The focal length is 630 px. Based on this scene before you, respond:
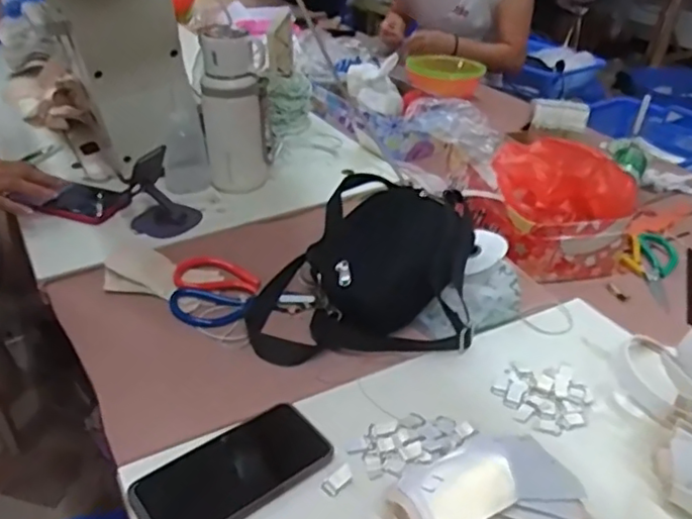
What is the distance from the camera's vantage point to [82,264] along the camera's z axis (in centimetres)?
76.1

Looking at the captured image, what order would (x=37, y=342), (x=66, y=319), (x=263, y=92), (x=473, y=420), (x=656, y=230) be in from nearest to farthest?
(x=473, y=420) → (x=66, y=319) → (x=263, y=92) → (x=656, y=230) → (x=37, y=342)

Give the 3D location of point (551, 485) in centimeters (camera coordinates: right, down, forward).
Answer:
(14.7, 16.2, 46.0)

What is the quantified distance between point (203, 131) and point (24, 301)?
104.0cm

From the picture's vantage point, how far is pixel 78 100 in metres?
1.075

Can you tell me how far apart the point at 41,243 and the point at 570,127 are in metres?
1.005

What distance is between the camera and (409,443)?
553 millimetres

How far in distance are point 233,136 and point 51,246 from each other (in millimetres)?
285

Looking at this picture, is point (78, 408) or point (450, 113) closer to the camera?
point (450, 113)

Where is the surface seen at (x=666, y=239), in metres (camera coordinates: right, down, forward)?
(0.514, -0.032, 1.021)

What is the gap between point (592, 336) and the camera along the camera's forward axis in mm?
697

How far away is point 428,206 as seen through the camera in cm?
77.0

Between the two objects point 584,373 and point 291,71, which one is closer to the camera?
point 584,373

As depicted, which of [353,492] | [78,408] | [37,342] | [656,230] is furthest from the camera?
[37,342]

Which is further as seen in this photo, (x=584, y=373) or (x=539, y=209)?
(x=539, y=209)

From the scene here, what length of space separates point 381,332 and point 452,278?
10.7 centimetres

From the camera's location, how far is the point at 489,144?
1082 mm

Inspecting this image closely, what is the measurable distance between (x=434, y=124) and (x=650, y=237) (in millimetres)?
395

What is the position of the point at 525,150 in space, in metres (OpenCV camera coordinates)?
(0.260, -0.157, 0.917)

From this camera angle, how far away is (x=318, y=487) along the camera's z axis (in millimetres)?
519

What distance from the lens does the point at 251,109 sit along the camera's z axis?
869mm

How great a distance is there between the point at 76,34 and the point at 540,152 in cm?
63.8

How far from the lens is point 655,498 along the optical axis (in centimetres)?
52.2
